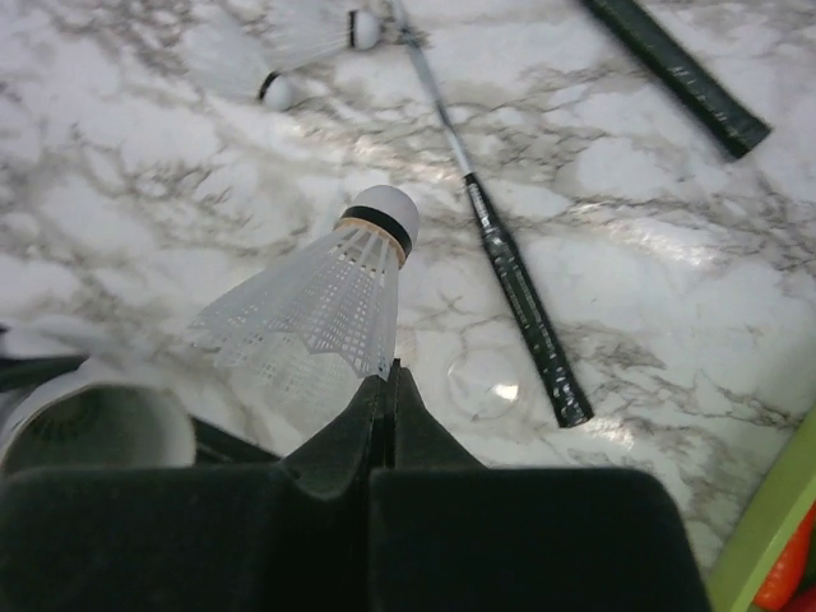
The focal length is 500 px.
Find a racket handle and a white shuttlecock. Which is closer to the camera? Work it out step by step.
Racket handle: at (570, 404), depth ≈ 38.1 cm
White shuttlecock: at (227, 63), depth ≈ 42.5 cm
Compare the depths: 38.1 < 42.5
Answer: racket handle
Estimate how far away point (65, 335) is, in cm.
50.1
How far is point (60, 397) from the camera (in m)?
0.20
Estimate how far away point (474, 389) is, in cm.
42.0
